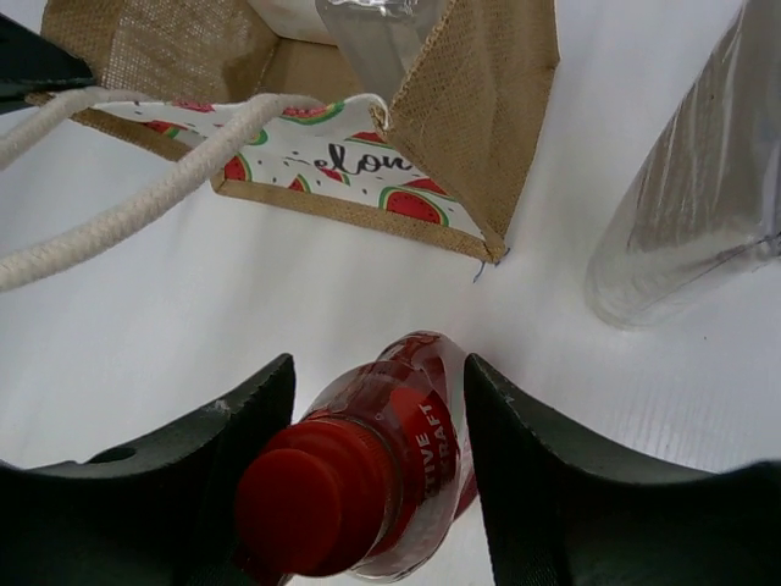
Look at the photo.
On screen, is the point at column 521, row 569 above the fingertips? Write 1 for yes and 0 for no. 0
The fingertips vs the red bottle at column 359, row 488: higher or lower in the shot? higher
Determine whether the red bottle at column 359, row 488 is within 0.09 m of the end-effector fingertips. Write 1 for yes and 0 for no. 1
